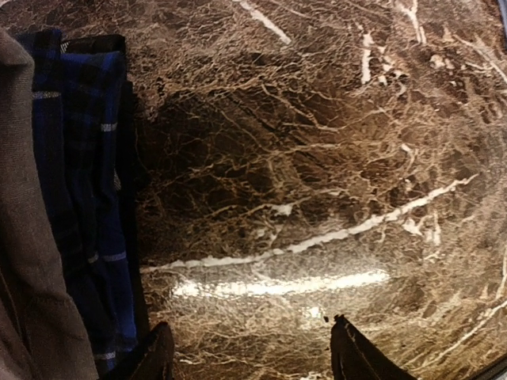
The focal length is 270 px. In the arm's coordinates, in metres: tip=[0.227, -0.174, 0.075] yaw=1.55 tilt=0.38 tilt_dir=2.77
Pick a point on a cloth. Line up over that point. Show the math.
Cloth: at (44, 318)
Going straight down, the gripper lands at: (237, 275)
Gap right in the image ≈ -0.079 m
Gap up in the image ≈ 0.010 m, ignoring height (the point only appears below the landing spot because of the viewpoint)
Image right, in the arm's axes = (cos(yaw), sin(yaw)) = (cos(1.55), sin(1.55)) = (0.021, 1.000)
Image up, in the arm's axes = (-sin(yaw), cos(yaw)) = (-1.000, 0.021)
Move = gap right · image right + gap up · image up = -0.079 · (0.021, 1.000) + 0.010 · (-1.000, 0.021) = (-0.012, -0.079) m
Goal = tip + move = (0.227, -0.174) + (-0.012, -0.079) = (0.215, -0.253) m
Distance to move = √((-0.012)² + (-0.079)²) = 0.080 m
Lined up before the move (within 0.02 m)? 0.080 ≥ 0.02, so no
